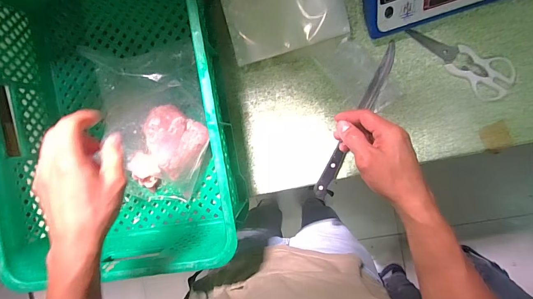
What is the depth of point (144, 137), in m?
0.486
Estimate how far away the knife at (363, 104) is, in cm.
55.4
